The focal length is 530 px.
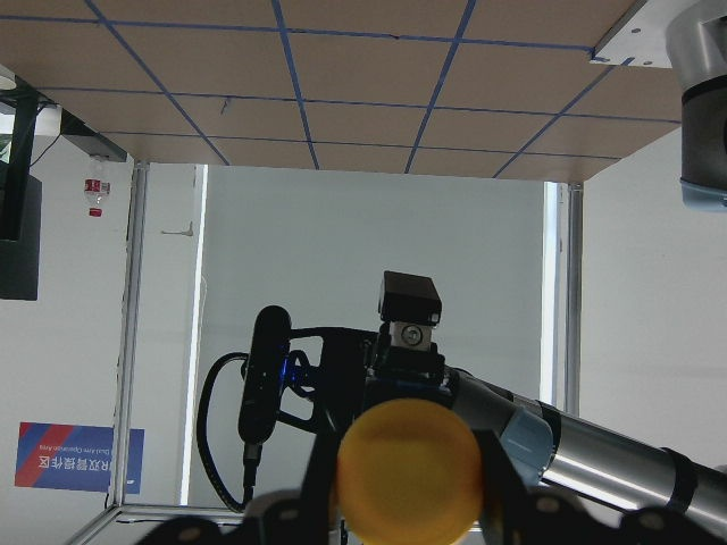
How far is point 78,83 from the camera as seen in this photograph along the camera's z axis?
3.023 ft

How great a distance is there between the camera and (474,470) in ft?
0.453

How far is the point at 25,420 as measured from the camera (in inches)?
93.86

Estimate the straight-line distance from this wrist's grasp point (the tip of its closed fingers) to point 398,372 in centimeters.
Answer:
7.7

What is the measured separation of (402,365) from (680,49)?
613 millimetres

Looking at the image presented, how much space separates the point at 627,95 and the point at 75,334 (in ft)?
7.893

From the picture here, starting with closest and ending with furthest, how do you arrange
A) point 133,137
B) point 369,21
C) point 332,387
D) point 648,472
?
point 332,387 → point 648,472 → point 369,21 → point 133,137

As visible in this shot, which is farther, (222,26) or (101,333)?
(101,333)

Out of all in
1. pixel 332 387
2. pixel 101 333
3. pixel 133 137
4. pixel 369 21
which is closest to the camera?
pixel 332 387

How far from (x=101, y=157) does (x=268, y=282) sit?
1.140 metres

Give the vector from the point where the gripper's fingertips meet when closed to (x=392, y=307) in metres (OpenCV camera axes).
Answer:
(0.001, -0.041, 0.101)

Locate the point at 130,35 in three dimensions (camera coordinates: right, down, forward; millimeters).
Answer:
(-335, -337, 748)

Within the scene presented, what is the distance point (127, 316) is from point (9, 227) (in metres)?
0.344

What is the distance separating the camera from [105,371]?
240.5 cm

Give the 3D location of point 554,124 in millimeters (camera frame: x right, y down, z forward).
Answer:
(365, -287, 1021)

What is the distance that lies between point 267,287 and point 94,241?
32.34 inches

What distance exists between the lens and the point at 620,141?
3.610 feet

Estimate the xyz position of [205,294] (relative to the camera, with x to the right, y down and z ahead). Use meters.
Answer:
(-0.743, 0.102, 2.443)

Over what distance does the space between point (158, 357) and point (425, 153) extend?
5.776 feet

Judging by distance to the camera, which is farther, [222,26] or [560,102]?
[560,102]

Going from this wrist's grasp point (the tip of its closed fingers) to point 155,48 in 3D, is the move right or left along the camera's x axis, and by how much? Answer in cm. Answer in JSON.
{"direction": "left", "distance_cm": 32.5}

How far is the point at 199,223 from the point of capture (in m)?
2.460

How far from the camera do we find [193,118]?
107.4 centimetres

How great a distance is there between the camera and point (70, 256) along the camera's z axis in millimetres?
2428

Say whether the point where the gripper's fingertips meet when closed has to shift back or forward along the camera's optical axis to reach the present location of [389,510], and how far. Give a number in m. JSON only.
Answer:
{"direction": "back", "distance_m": 0.025}

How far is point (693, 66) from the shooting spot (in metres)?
0.614

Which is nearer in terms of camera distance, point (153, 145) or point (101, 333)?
point (153, 145)
